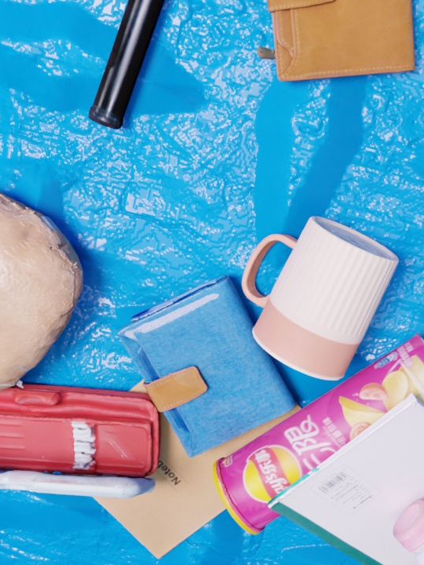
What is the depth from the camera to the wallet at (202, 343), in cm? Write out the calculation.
Edges: (171, 298), (241, 434)
True size parallel to the image plane ≈ 12.9 cm
Apparent size = √((241 − 171)² + (434 − 298)²) = 153 px
Focal length ≈ 720 px
Distance = focal length × true size ÷ apparent size = 720 × 12.9 ÷ 153 = 60.7 cm
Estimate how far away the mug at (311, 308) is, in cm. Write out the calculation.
Edges: (344, 224), (280, 362)
True size parallel to the image plane ≈ 12.2 cm
Apparent size = √((344 − 280)² + (362 − 224)²) = 152 px
Distance = focal length × true size ÷ apparent size = 720 × 12.2 ÷ 152 = 57.8 cm
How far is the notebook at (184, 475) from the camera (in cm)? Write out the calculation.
Edges: (96, 500), (297, 408)
True size parallel to the image plane ≈ 20.1 cm
Apparent size = √((297 − 96)² + (500 − 408)²) = 221 px
Distance = focal length × true size ÷ apparent size = 720 × 20.1 ÷ 221 = 65.5 cm
